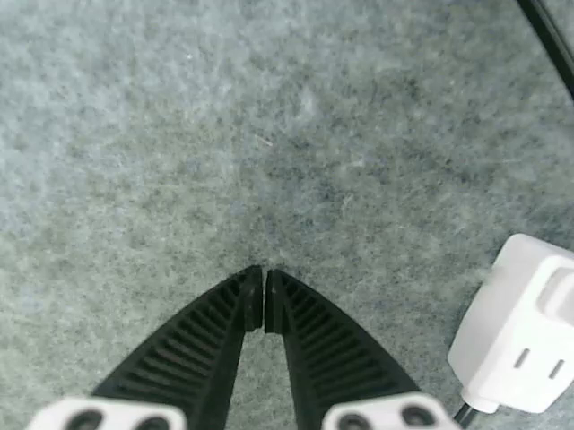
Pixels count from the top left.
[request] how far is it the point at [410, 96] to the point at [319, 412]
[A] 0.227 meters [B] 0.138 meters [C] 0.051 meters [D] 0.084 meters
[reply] D
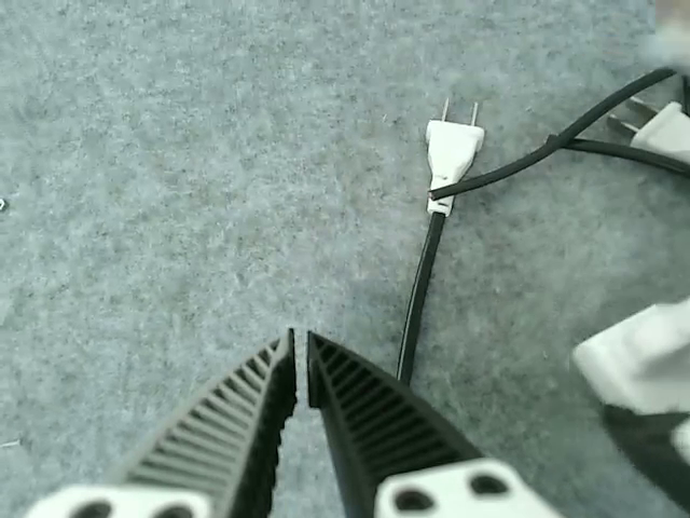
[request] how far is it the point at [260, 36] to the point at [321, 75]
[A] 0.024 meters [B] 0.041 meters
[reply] B
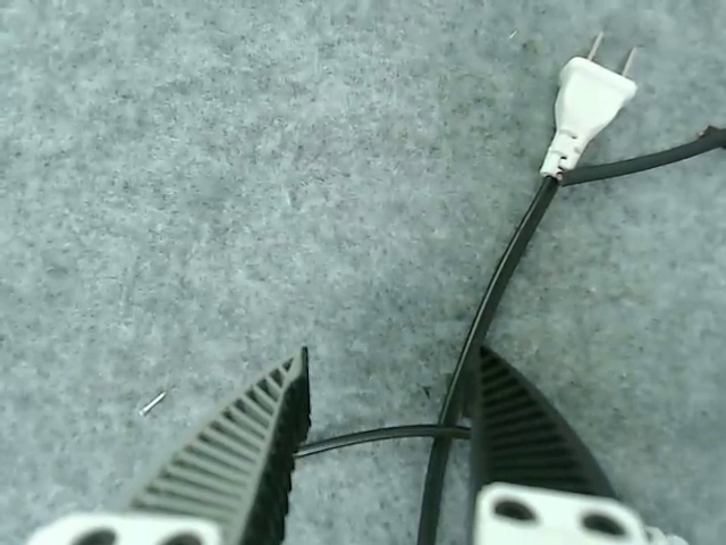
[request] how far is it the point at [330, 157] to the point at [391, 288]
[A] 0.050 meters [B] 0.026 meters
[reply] A
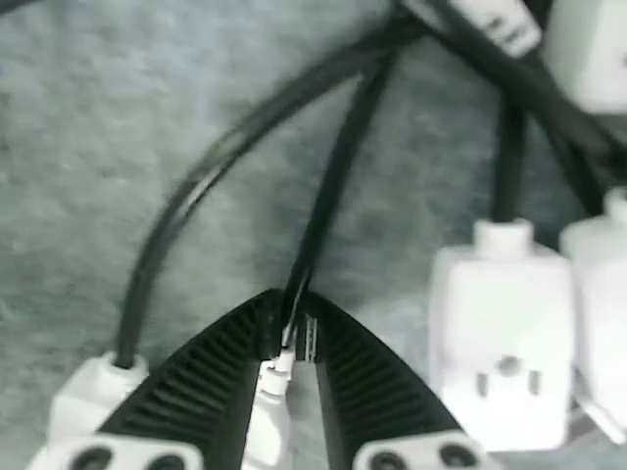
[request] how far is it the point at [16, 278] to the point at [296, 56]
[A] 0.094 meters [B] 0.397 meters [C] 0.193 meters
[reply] A
